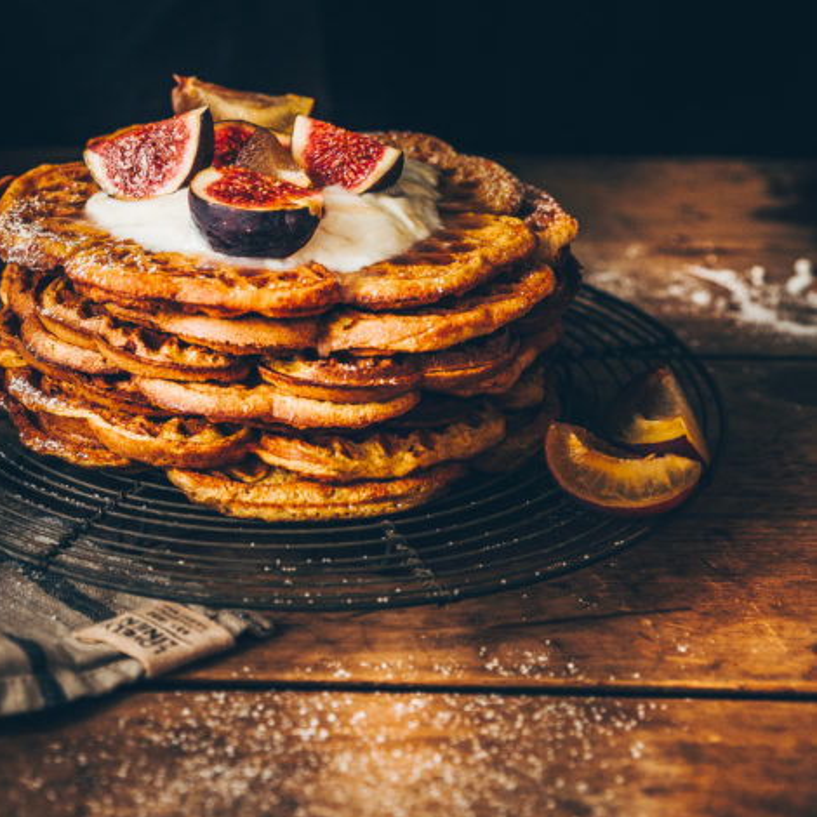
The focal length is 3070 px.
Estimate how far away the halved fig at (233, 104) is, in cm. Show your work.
Endpoints: (171, 91), (310, 114)
Actual size ≈ 4.9 cm
Apparent size = sqrt((310 - 171)^2 + (114 - 91)^2) = 141 px
Distance from the camera = focal length * actual size / apparent size = 3070 * 4.9 / 141 = 106.7 cm
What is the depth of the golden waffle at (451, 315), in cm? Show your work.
Endpoints: (316, 348), (552, 292)
Actual size ≈ 7.5 cm
Apparent size = sqrt((552 - 316)^2 + (348 - 292)^2) = 243 px
Distance from the camera = focal length * actual size / apparent size = 3070 * 7.5 / 243 = 94.8 cm
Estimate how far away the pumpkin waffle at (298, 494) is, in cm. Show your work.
Endpoints: (166, 475), (461, 475)
Actual size ≈ 9.1 cm
Apparent size = 461 - 166 = 295 px
Distance from the camera = focal length * actual size / apparent size = 3070 * 9.1 / 295 = 94.7 cm
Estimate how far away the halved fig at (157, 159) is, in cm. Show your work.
Endpoints: (84, 162), (213, 125)
Actual size ≈ 4.4 cm
Apparent size = sqrt((213 - 84)^2 + (162 - 125)^2) = 134 px
Distance from the camera = focal length * actual size / apparent size = 3070 * 4.4 / 134 = 100.8 cm
